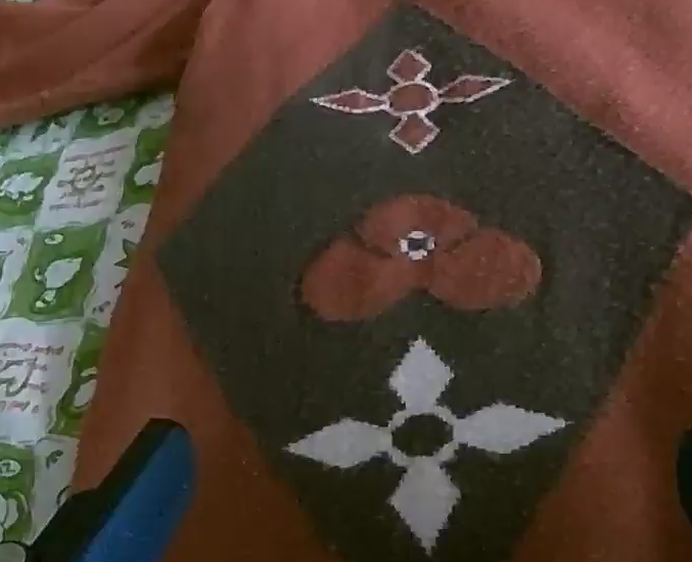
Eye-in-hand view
(1) Could you estimate how far the surface at <105, 207> is from the camera?
Solution: 24.7 cm.
(2) Work out which of the surface at <504, 5> and the surface at <591, 390> is closer to the camera.
Solution: The surface at <591, 390>.
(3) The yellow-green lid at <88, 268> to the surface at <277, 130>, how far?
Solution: Not in the image.
(4) Point to the dark diamond panel, then give the depth in centimetres.
Solution: <428, 319>, 18.0 cm
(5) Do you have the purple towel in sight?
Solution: No.
